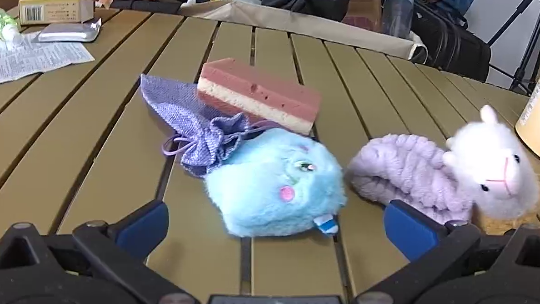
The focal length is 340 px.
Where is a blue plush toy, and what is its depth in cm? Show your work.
Pixel: (280, 184)
Edge pixels: (206, 184), (342, 179)
Apparent span = √((342 − 206)² + (184 − 179)²) = 136 px
True span ≈ 8.6 cm
Depth = focal length × true span / apparent span = 340 × 8.6 / 136 = 21.5 cm
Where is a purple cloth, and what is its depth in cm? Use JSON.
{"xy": [210, 136], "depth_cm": 22.5}
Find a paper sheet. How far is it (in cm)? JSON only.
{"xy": [2, 64], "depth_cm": 30.2}
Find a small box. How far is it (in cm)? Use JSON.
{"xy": [48, 5], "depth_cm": 40.6}
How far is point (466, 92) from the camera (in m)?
0.533
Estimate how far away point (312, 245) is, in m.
0.206
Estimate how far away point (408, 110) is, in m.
0.410
